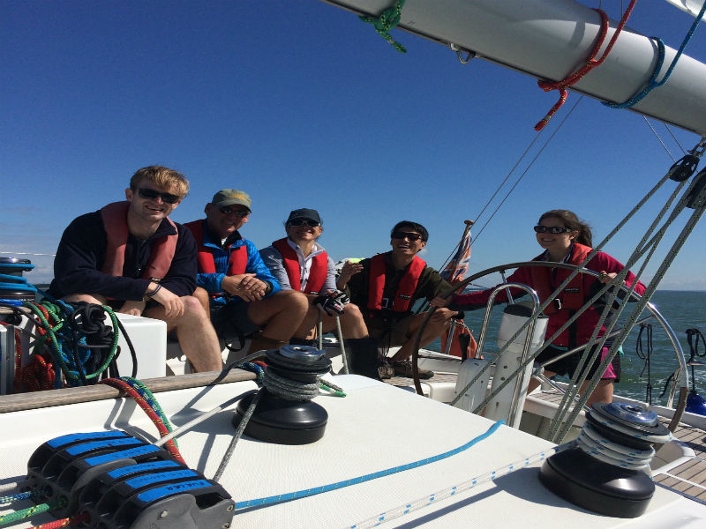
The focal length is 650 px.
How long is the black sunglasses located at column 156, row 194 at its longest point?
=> I'd say 0.17m.
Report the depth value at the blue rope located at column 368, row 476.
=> 1.40m, roughly.
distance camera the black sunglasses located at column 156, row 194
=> Maybe 2.65m.
